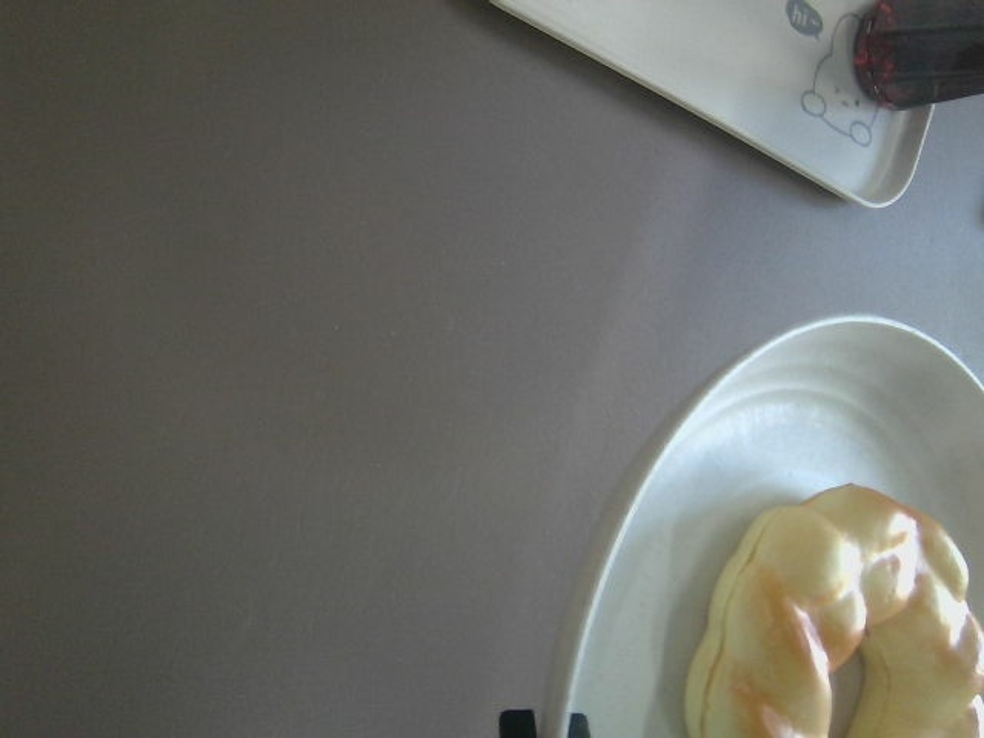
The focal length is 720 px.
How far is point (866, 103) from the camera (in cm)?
41.0
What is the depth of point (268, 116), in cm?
28.2
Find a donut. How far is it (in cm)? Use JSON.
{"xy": [835, 575], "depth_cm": 18.5}
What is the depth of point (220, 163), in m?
0.278
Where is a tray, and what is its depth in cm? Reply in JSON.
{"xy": [760, 68], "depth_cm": 37.5}
